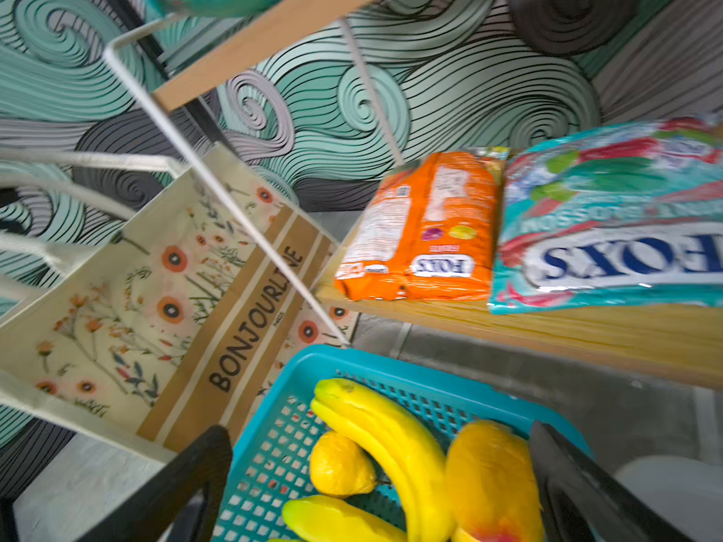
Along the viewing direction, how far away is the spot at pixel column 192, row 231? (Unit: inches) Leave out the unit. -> 14.5
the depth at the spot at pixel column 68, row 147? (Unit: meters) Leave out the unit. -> 0.598
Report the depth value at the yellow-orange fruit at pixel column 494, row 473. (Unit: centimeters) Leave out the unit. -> 17.7
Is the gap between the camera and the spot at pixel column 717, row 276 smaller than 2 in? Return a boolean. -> False
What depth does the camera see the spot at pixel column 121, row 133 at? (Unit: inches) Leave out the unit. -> 25.9
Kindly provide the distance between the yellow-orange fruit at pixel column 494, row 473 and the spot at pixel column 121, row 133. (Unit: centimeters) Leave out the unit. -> 84.0
